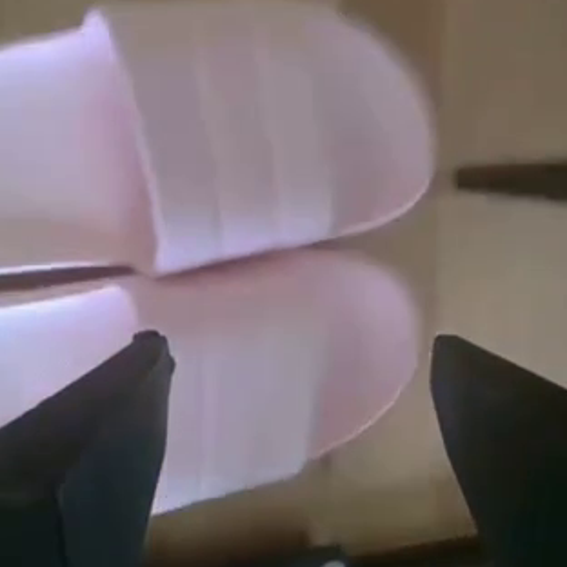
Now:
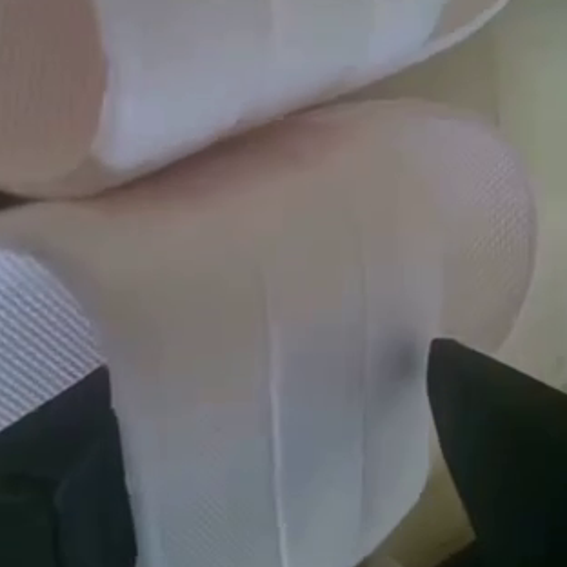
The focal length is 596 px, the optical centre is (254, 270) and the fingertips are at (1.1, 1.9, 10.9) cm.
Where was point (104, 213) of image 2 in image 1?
[160, 288]
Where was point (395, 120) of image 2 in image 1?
[332, 264]
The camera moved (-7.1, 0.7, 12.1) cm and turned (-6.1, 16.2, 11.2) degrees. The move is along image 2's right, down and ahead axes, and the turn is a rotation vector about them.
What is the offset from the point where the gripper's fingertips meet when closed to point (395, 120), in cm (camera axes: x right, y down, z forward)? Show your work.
Same point in image 1: (332, 264)
Lens distortion: small
Corrected for the turn = (332, 264) rotated by (6.1, -16.2, -11.2) degrees = (154, 201)
Parallax in x = 154 - 395 = -241 px
Pixels from centre = 154 - 254 = -100 px
Depth = (focal length * move right - pixels from centre * move ahead) / parallax = (596 * (-7.1) - (-100) * 12.1) / (-241) = (-4231.6 - (-1210)) / (-241) = -3021.6 / (-241) = 12.5 cm
Right of the camera = (x - centre x) * depth / focal length = (395 - 254) * 12.5 / 596 = 3.0 cm
Down from the camera = (y - centre y) * depth / focal length = (120 - 270) * 12.5 / 596 = -3.1 cm
Offset = (right, down, depth) - fingertips = (3.0, -3.1, 12.5) - (1.1, 1.9, 10.9) = (1.9, -5.0, 1.6) cm
Between the fingers? no
